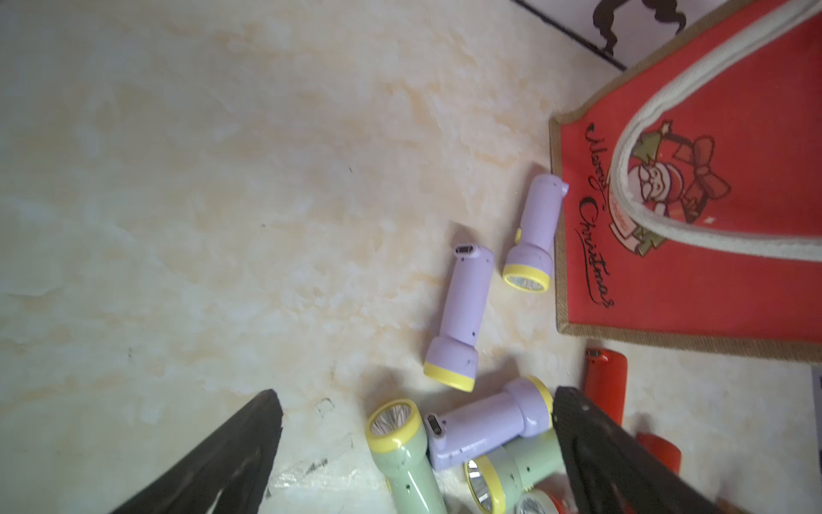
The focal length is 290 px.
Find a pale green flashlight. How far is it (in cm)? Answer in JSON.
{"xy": [395, 434], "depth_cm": 21.3}
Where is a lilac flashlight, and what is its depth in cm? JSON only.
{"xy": [529, 263], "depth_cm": 27.7}
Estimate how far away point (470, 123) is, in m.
0.320
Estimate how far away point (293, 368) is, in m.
0.232
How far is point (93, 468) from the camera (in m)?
0.185
